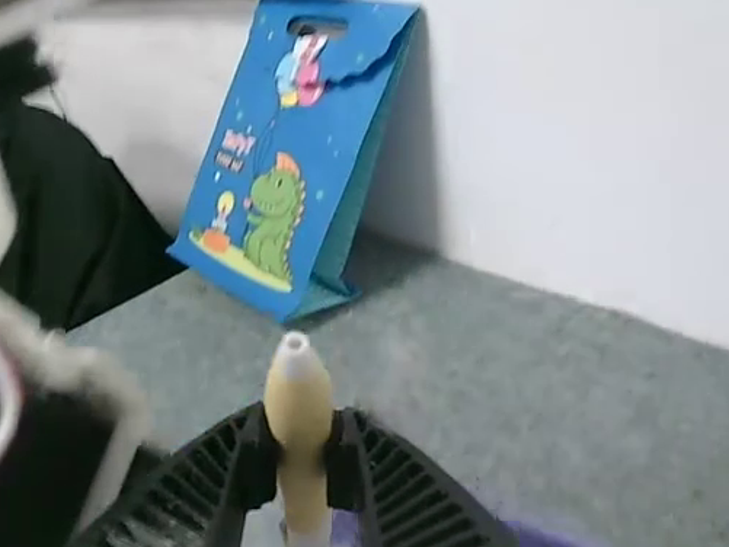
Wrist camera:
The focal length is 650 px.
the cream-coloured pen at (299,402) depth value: 12cm
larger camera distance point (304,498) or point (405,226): point (405,226)
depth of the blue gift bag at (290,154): 59cm
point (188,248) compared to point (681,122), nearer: point (681,122)
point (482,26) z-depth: 48cm
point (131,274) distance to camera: 86cm
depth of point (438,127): 55cm
